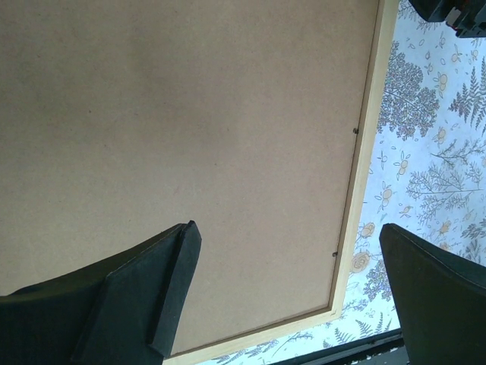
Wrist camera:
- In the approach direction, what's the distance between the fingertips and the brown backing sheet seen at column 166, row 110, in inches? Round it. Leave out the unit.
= 4
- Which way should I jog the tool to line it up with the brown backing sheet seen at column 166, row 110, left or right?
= left
